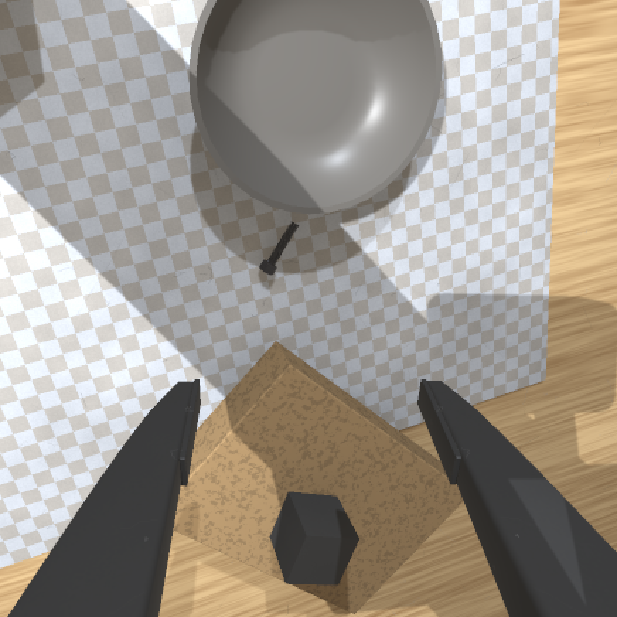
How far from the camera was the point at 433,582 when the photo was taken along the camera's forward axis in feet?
1.43

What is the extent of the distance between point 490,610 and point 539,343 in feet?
0.83

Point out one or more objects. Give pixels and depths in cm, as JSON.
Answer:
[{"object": "bowl", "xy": [314, 71], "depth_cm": 24.4}, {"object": "bolt", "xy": [279, 249], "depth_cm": 27.3}, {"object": "box", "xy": [310, 453], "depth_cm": 30.3}, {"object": "cube", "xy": [313, 539], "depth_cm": 28.4}]

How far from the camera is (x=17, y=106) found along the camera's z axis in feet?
0.70

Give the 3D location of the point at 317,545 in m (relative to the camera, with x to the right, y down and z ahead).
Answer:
(0.004, 0.122, 0.287)

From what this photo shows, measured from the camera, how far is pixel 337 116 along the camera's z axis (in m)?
0.26

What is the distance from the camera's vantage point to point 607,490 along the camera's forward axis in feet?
1.51

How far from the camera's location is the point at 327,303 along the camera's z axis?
30.1 centimetres

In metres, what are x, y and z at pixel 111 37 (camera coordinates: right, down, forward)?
(-0.082, -0.113, 0.215)

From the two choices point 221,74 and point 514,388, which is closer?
point 221,74

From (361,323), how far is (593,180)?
0.17m

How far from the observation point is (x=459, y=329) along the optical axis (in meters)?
0.34

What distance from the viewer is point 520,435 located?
15.75 inches

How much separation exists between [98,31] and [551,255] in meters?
0.28

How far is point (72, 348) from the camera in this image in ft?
0.86

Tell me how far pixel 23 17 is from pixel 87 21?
0.02 metres
